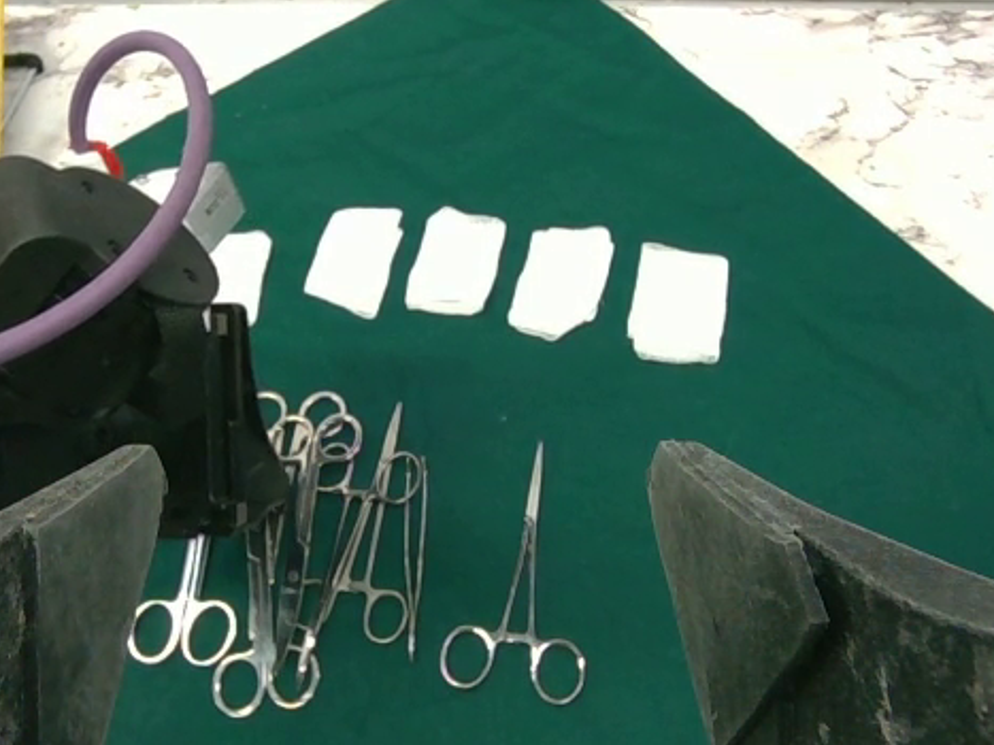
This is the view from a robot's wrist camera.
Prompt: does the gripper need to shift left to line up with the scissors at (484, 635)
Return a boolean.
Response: false

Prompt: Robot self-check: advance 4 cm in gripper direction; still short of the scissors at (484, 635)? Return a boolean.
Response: true

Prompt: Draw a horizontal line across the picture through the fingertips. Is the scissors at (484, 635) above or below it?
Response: below

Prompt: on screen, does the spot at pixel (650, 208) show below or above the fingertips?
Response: above

